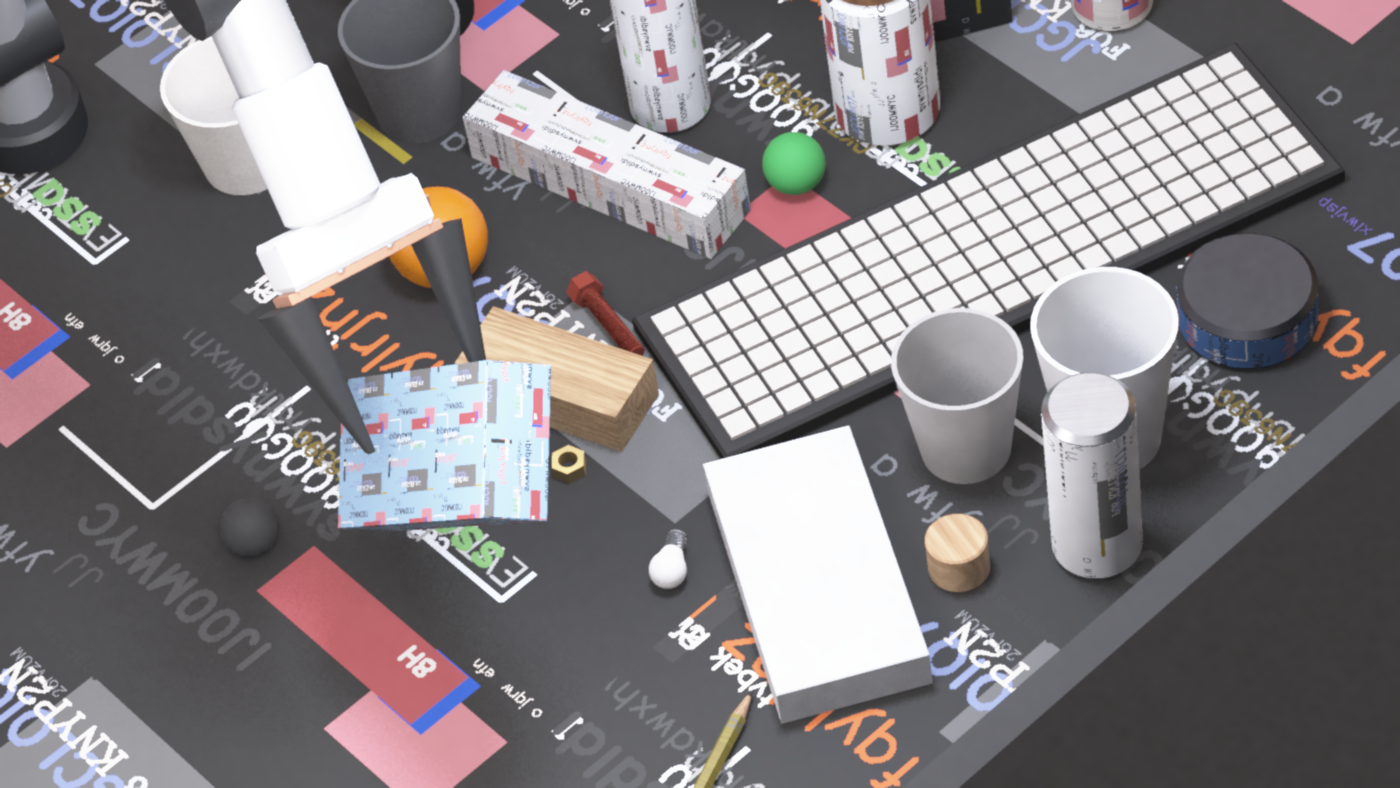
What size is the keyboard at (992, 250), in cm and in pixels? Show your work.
True size ≈ 43.6 cm
Endpoints: (677, 394), (1295, 112)
Size in pixels = √((1295 - 677)² + (394 - 112)²) = 679 px
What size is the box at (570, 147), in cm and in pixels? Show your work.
True size ≈ 19.2 cm
Endpoints: (473, 106), (741, 219)
Size in pixels = √((741 - 473)² + (219 - 106)²) = 291 px
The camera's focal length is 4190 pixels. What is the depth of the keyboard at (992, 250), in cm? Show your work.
Depth = focal length · true size / size in pixels = 4190 · 43.6 / 679 = 269.0 cm
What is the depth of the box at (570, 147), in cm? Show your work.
Depth = focal length · true size / size in pixels = 4190 · 19.2 / 291 = 276.5 cm
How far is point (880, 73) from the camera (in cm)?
262.0
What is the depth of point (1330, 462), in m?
2.10
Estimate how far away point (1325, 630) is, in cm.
220.5
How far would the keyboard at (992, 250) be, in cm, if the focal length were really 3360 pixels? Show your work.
Depth = focal length · true size / size in pixels = 3360 · 43.6 / 679 = 215.8 cm
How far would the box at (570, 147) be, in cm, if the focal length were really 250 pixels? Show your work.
Depth = focal length · true size / size in pixels = 250 · 19.2 / 291 = 16.5 cm
